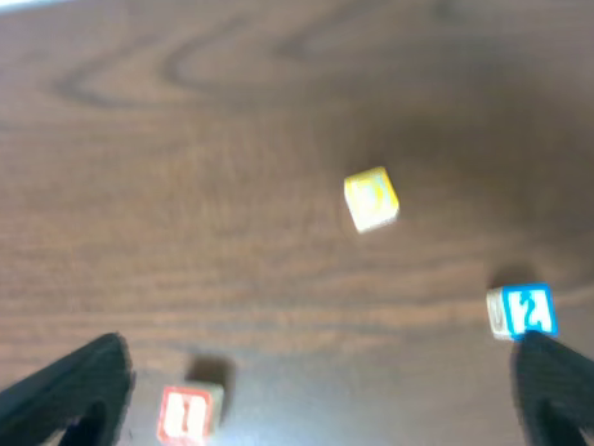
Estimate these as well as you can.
Quick one: tapping the cube located at (191, 405) to move it farther from the block located at (519, 303). right or left side, as seen in the image? Answer: right
In 'from the camera, the cube located at (191, 405) is on the ___ of the block located at (519, 303)', which option is incorrect, right or left? Answer: right
If a level laser beam moves downward across the image from its top, which of the block located at (519, 303) or the cube located at (191, 405) does it cross first? Answer: the block
